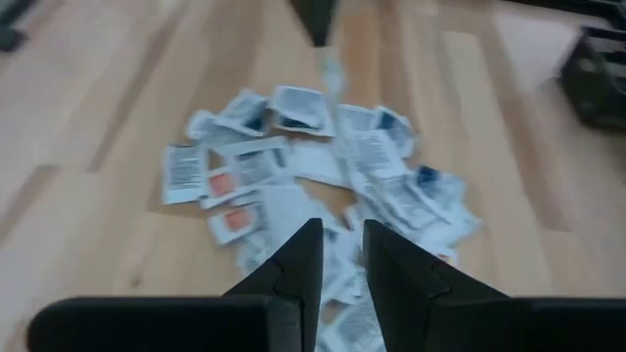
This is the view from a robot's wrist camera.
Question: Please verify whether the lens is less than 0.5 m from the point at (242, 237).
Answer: Yes.

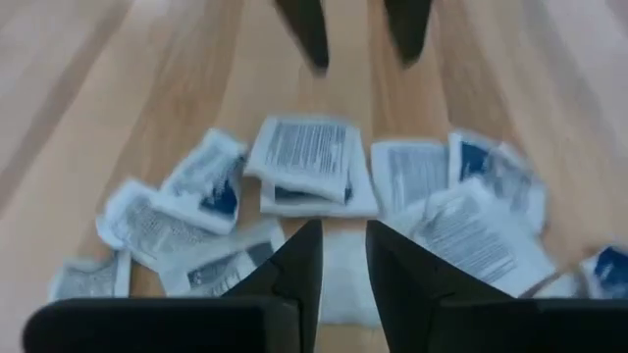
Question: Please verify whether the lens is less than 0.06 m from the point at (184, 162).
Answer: No.

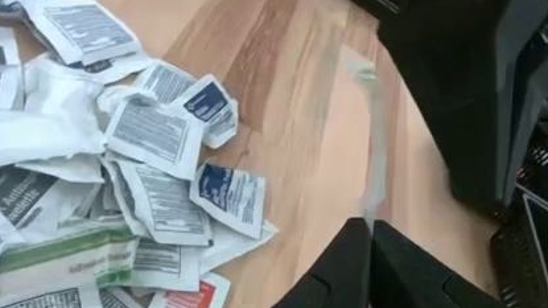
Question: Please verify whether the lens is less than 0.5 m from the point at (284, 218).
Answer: Yes.

